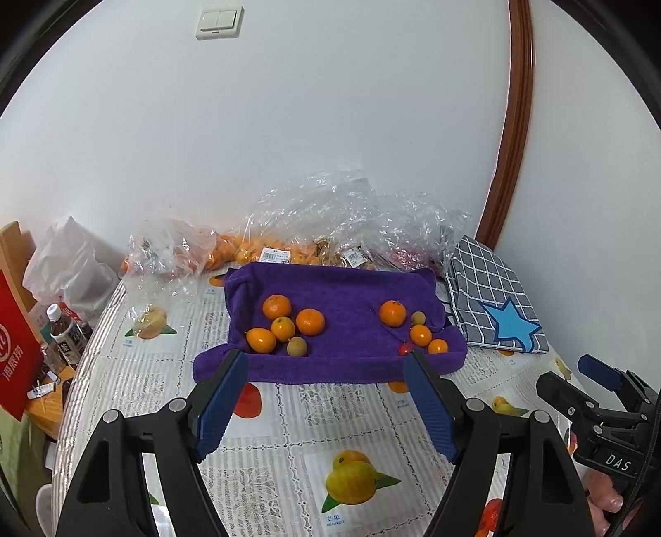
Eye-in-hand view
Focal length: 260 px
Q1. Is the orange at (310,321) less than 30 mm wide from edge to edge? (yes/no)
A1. no

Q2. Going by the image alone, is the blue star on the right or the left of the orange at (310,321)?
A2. right

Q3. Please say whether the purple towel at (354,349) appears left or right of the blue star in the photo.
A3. left

